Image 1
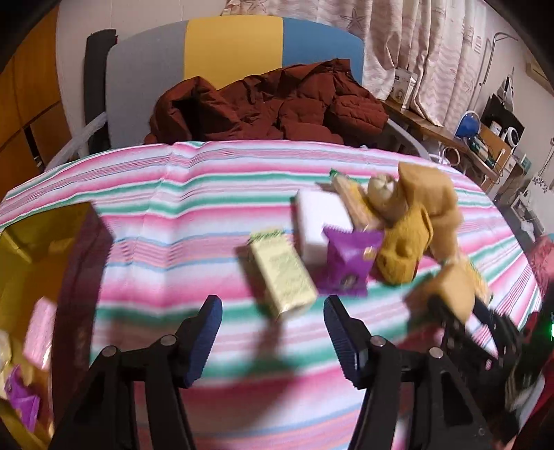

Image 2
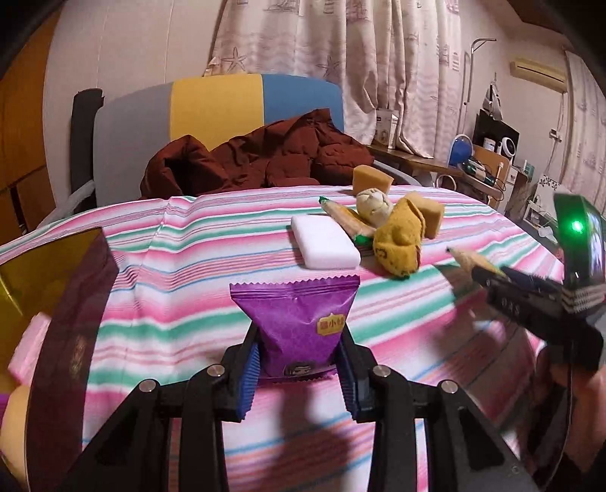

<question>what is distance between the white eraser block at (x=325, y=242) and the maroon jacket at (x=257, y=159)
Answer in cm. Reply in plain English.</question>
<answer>Straight-line distance, the white eraser block at (x=325, y=242) to the maroon jacket at (x=257, y=159): 71 centimetres.</answer>
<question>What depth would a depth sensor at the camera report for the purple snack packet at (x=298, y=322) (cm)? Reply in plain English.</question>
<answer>From the lens, the purple snack packet at (x=298, y=322) is about 9 centimetres away.</answer>
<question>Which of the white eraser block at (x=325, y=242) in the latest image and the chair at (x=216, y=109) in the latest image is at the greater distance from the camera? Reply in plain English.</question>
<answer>Between the chair at (x=216, y=109) in the latest image and the white eraser block at (x=325, y=242) in the latest image, the one that lies farther from the camera is the chair.</answer>
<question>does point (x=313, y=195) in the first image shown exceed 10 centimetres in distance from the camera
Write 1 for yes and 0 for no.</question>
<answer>1</answer>
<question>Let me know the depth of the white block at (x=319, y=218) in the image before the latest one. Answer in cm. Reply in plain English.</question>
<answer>The white block at (x=319, y=218) in the image before the latest one sits 21 centimetres from the camera.</answer>
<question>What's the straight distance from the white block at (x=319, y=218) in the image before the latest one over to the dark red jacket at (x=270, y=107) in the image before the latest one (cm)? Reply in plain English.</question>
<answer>The dark red jacket at (x=270, y=107) in the image before the latest one lies at a distance from the white block at (x=319, y=218) in the image before the latest one of about 67 centimetres.</answer>
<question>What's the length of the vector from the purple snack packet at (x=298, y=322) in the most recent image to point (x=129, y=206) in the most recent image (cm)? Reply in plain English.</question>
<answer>The distance from the purple snack packet at (x=298, y=322) in the most recent image to point (x=129, y=206) in the most recent image is 41 centimetres.</answer>
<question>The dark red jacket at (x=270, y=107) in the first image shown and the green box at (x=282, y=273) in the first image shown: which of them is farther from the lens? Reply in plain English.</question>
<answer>Of the dark red jacket at (x=270, y=107) in the first image shown and the green box at (x=282, y=273) in the first image shown, the one sitting further away is the dark red jacket.</answer>
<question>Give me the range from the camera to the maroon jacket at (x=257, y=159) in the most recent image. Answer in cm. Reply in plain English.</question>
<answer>The distance between the camera and the maroon jacket at (x=257, y=159) in the most recent image comes out to 81 centimetres.</answer>
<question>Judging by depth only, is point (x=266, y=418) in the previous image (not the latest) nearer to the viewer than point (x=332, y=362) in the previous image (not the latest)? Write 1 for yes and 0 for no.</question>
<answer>1</answer>
